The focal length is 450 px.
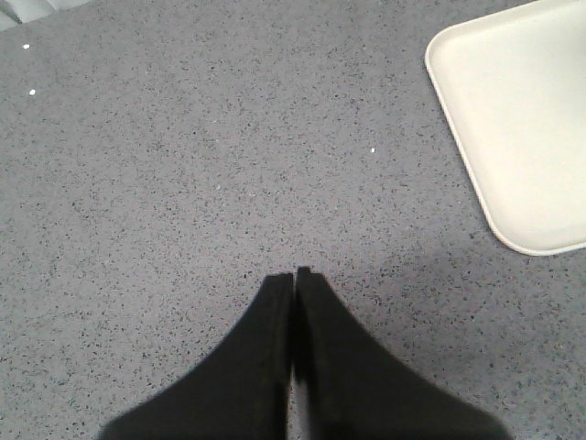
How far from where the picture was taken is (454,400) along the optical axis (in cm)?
6.5

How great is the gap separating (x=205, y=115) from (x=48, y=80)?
212 millimetres

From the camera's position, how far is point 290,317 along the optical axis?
0.350ft

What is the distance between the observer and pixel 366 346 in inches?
3.23

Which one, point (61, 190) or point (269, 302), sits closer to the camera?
point (269, 302)

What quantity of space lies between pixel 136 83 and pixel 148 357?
0.942ft

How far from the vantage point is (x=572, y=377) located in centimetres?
29.8

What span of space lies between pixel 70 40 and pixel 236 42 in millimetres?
215

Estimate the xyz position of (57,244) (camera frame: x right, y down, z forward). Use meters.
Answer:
(-0.224, 0.042, 0.429)

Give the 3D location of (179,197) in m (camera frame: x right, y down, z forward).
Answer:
(-0.107, -0.002, 0.421)

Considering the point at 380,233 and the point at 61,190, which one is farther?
the point at 61,190

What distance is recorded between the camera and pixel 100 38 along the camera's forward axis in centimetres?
53.3

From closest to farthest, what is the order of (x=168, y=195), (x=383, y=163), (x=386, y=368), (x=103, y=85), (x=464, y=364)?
(x=386, y=368) → (x=464, y=364) → (x=383, y=163) → (x=168, y=195) → (x=103, y=85)

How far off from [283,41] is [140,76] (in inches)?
6.35

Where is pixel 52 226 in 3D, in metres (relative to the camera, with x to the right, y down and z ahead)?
(-0.234, 0.026, 0.439)

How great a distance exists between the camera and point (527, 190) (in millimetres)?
351

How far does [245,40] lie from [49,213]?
26.6 cm

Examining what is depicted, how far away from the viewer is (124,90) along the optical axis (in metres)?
0.491

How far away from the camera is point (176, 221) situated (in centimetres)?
41.1

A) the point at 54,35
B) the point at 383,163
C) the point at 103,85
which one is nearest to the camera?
the point at 383,163

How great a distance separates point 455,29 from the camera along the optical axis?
16.23 inches

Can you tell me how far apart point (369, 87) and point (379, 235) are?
147 mm

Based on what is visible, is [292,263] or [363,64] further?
[363,64]
